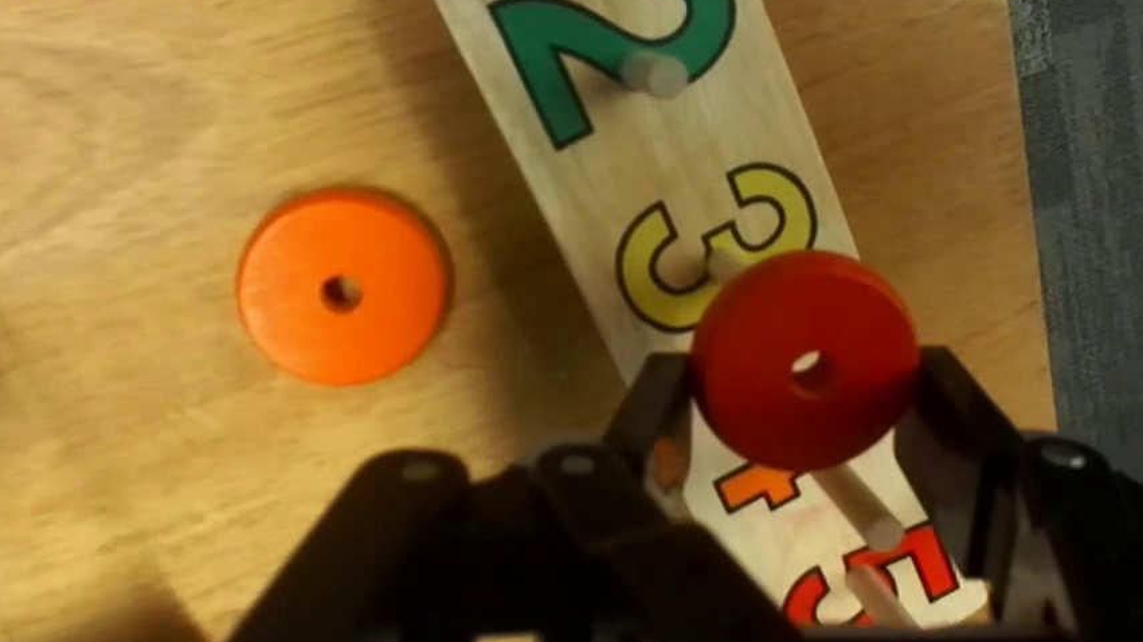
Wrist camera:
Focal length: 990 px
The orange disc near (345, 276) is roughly 4 cm across.
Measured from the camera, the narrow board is 19 cm away.
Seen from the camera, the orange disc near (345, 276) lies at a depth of 18 cm.
